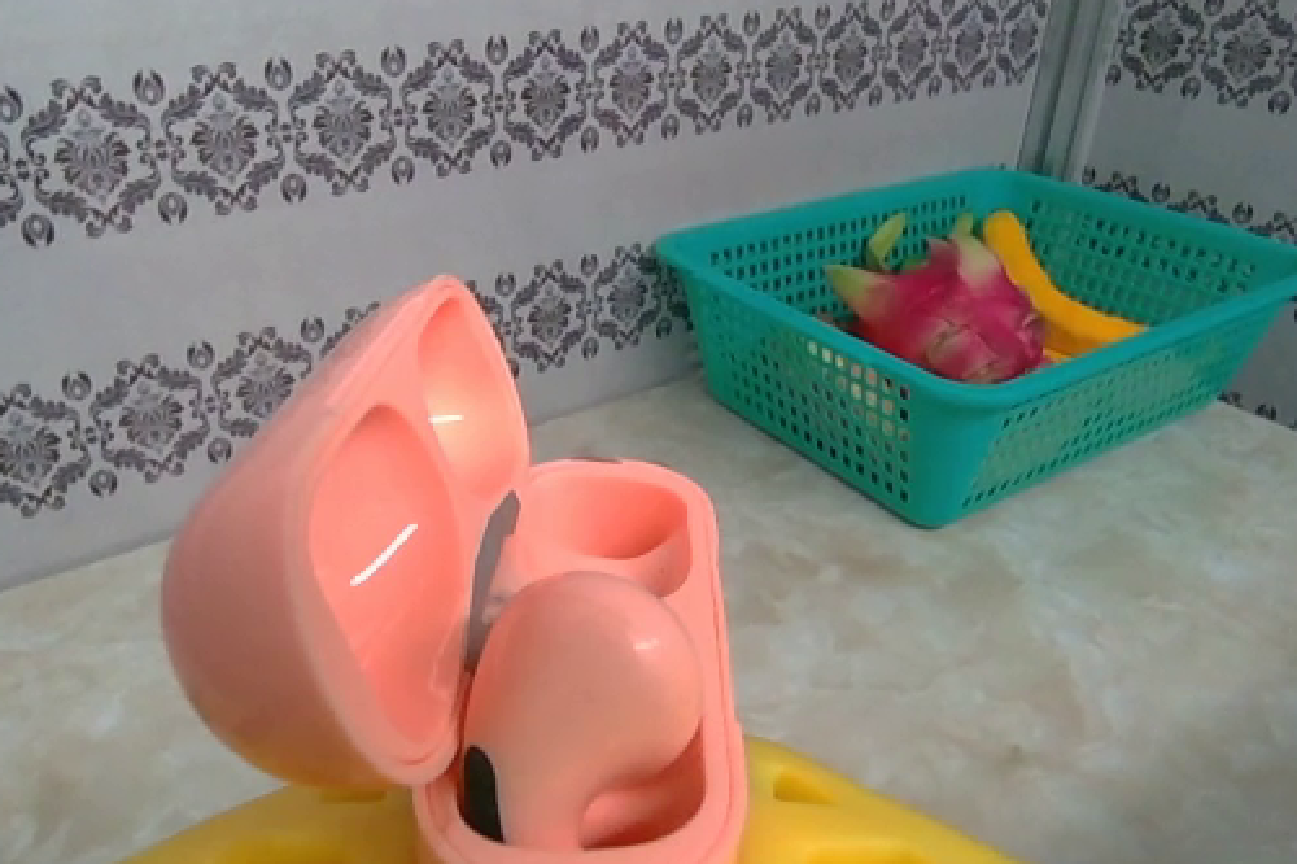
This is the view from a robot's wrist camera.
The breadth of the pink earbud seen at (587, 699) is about 1.5 cm.
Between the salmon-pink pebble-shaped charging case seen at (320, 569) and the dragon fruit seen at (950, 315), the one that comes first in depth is the salmon-pink pebble-shaped charging case.
